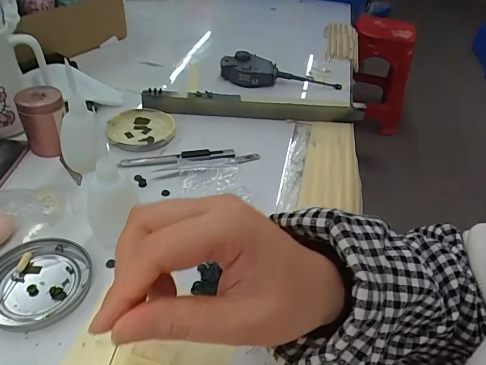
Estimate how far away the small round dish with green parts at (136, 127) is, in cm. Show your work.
Edges: (105, 130), (176, 130)
Physical size across the view ≈ 8.8 cm
Size in the image = 176 - 105 = 71 px
Focal length ≈ 380 px
Distance from the camera = focal length × physical size / size in the image = 380 × 8.8 / 71 = 47.1 cm
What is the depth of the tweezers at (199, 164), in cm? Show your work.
Edges: (151, 172), (259, 154)
Physical size across the view ≈ 12.2 cm
Size in the image = √((259 - 151)² + (172 - 154)²) = 109 px
Distance from the camera = focal length × physical size / size in the image = 380 × 12.2 / 109 = 42.5 cm
